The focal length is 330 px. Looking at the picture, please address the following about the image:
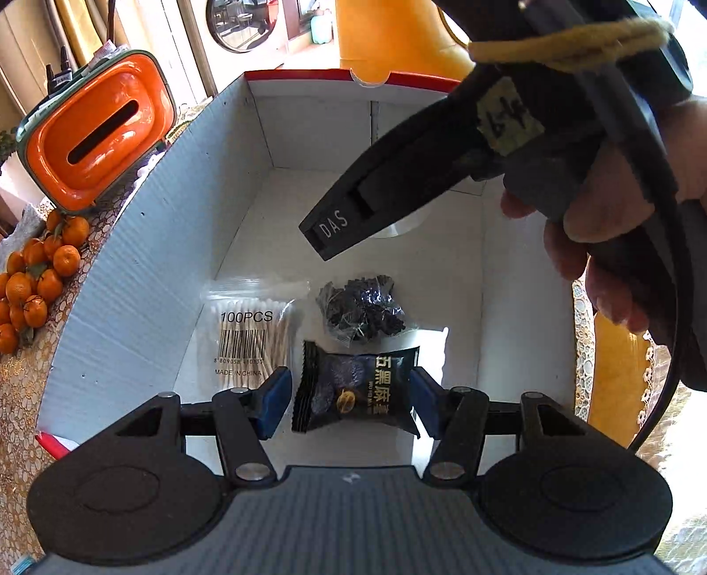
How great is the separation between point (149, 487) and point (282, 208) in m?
0.25

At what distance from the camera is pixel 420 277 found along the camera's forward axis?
236 millimetres

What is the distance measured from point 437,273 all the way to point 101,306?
0.715 ft

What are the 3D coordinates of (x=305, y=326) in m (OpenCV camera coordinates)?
(-0.029, 0.021, 0.214)

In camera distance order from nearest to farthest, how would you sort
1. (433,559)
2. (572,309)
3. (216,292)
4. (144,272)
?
(433,559) < (572,309) < (144,272) < (216,292)

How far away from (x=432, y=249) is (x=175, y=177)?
0.19 m

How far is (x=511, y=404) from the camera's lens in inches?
3.51

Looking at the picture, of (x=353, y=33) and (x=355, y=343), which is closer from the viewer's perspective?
(x=355, y=343)

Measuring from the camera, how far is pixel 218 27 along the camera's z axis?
1.04m

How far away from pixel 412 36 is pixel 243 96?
1.052ft

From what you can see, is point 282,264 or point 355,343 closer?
point 355,343

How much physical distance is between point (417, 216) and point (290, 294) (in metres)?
0.12

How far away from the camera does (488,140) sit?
0.07 metres

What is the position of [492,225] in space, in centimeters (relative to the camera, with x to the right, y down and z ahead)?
(10.7, -5.1, 22.9)

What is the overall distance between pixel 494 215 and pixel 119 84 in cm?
39.4

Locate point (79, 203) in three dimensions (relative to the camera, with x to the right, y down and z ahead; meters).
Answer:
(-0.300, -0.100, 0.264)

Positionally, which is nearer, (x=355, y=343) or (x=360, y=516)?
(x=360, y=516)

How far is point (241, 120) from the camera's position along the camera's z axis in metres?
0.22

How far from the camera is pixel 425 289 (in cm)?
23.1

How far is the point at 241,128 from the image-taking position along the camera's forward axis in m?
0.23

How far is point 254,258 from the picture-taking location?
249 mm

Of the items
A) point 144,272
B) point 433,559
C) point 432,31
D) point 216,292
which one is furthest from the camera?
point 432,31

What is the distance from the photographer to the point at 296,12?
56.76 inches
